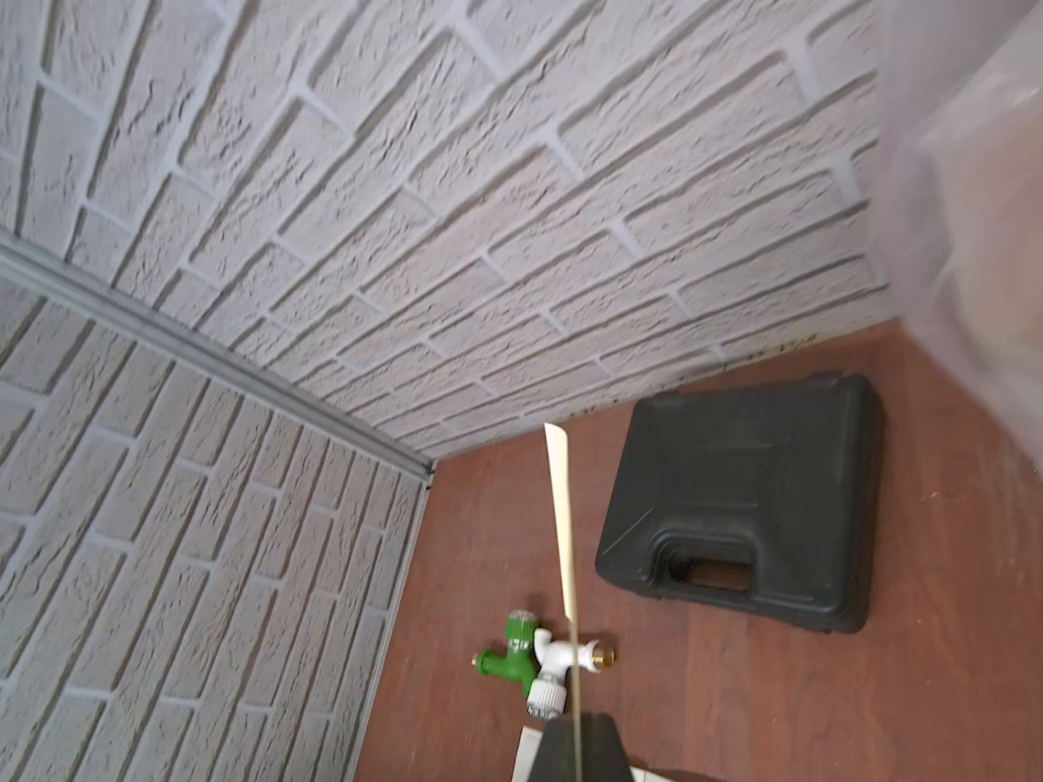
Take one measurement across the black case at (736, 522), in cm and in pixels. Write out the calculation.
Real size ≈ 18.3 cm
Opposite edges: (729, 608), (749, 388)
Size in pixels = √((749 − 729)² + (608 − 388)²) = 221 px
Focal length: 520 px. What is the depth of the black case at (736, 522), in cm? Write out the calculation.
Distance from the camera = focal length × real size ÷ size in pixels = 520 × 18.3 ÷ 221 = 43.1 cm
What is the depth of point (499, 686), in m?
0.643
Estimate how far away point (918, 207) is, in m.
0.180
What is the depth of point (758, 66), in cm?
35.9
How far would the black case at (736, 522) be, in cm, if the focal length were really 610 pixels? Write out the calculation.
Distance from the camera = focal length × real size ÷ size in pixels = 610 × 18.3 ÷ 221 = 50.5 cm
